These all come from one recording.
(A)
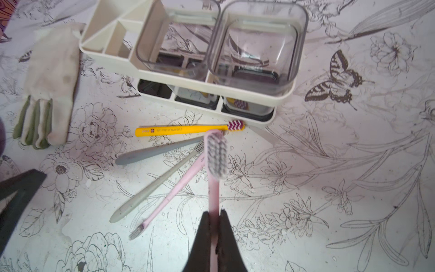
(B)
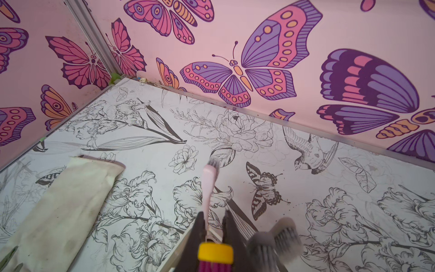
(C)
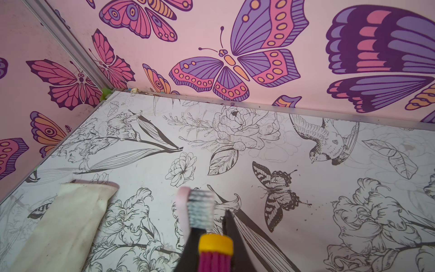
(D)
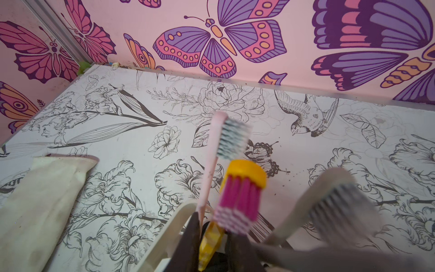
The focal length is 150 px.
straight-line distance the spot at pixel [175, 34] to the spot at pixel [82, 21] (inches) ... 10.9
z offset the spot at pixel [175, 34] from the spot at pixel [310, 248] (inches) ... 6.4
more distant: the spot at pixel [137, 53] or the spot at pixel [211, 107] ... spot at pixel [137, 53]
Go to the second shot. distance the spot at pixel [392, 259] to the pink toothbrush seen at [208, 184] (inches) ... 11.7
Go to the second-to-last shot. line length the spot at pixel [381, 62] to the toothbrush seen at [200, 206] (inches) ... 13.0
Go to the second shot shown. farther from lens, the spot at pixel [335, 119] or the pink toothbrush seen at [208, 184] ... spot at pixel [335, 119]
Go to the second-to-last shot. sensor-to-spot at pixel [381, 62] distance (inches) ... 9.0
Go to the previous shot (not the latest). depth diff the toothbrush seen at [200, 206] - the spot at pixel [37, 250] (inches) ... -6.4
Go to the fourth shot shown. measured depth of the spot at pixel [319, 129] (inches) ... 9.9
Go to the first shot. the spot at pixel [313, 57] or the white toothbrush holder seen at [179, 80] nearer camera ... white toothbrush holder seen at [179, 80]
